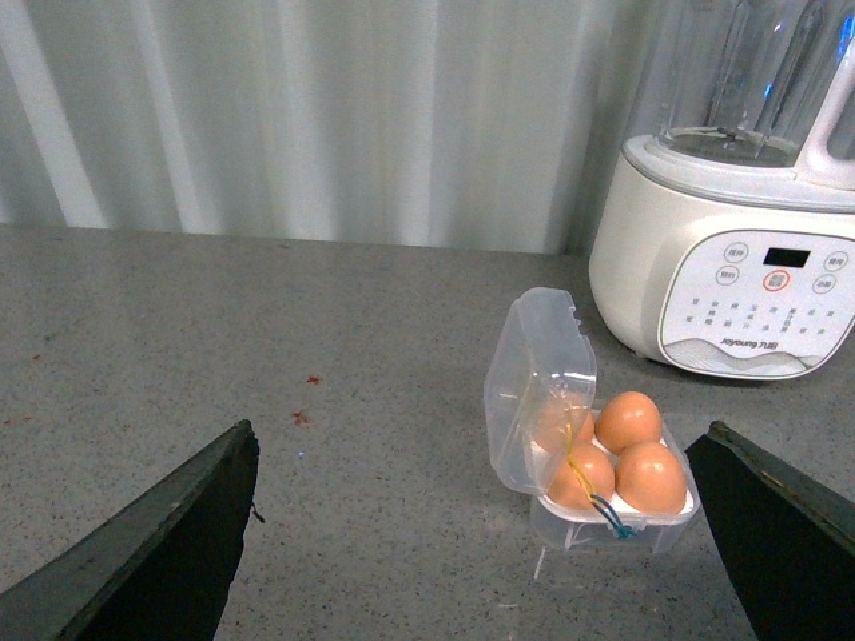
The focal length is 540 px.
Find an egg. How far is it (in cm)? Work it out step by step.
Position in the image: (648, 470)
Edges: (650, 441), (650, 513)
Span in pixels = 513 - 441 = 72 px
Real span ≈ 4.3 cm
Depth = focal length × real span / span in pixels = 540 × 4.3 / 72 = 32.2 cm
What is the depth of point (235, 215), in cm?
70.0
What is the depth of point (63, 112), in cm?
63.5
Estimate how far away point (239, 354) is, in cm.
48.0
